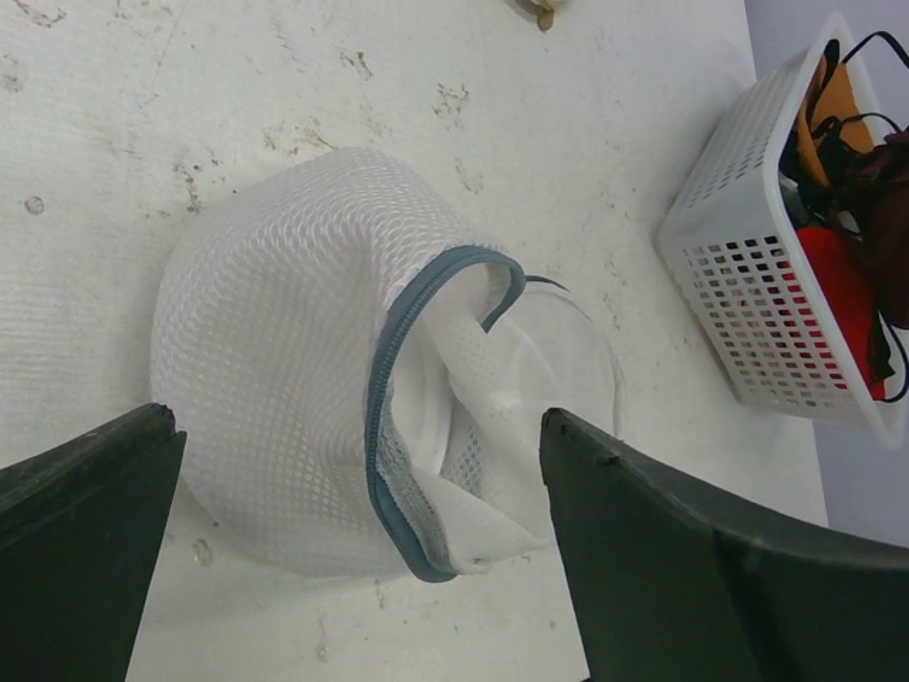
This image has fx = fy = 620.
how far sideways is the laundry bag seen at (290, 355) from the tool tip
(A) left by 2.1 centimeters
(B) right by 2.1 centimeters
A
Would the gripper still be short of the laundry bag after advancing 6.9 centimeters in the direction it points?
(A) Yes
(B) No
B
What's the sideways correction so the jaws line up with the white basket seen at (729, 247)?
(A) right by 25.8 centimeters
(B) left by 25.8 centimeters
A
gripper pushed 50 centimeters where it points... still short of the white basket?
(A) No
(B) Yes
A
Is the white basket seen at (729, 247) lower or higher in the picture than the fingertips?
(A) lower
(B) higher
B
